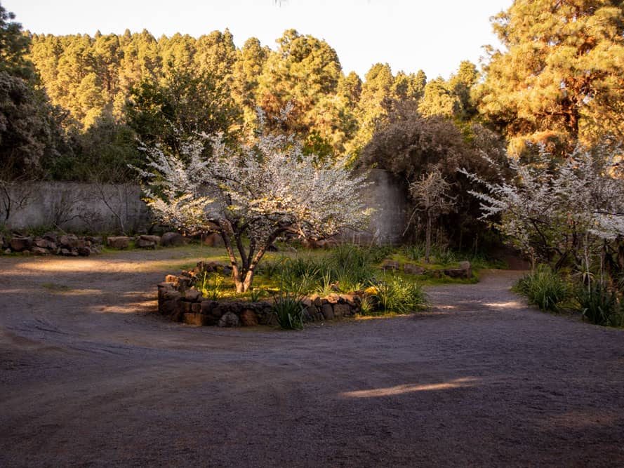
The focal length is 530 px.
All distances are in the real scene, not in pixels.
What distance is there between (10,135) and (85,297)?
1003 centimetres

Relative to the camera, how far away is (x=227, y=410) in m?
4.03

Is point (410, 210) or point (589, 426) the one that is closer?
point (589, 426)

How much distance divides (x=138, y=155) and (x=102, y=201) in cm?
253

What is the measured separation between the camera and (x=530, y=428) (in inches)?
142

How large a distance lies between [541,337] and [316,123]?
90.8 feet

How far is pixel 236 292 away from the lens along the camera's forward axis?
9953mm

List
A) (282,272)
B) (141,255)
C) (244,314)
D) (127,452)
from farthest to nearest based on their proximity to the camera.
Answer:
(141,255)
(282,272)
(244,314)
(127,452)

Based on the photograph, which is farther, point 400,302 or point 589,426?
point 400,302

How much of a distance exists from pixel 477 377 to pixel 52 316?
6.63m

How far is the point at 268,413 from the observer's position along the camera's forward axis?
3.99 m

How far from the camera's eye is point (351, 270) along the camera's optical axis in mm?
10994

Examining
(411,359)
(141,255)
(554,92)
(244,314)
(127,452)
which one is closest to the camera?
(127,452)

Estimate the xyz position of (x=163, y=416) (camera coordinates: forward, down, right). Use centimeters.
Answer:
(389, 135, -109)

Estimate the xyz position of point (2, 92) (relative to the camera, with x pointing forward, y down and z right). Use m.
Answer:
(16.92, -4.57, -9.98)

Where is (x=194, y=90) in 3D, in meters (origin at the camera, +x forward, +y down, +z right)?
(20.93, -5.72, -4.68)

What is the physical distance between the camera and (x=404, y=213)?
20198mm

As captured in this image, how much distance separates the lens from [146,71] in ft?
87.8

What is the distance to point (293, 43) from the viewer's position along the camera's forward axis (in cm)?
3399

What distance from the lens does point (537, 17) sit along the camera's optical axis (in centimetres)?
1931

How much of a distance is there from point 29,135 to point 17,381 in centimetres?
1499

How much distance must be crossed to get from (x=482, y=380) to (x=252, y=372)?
2206mm
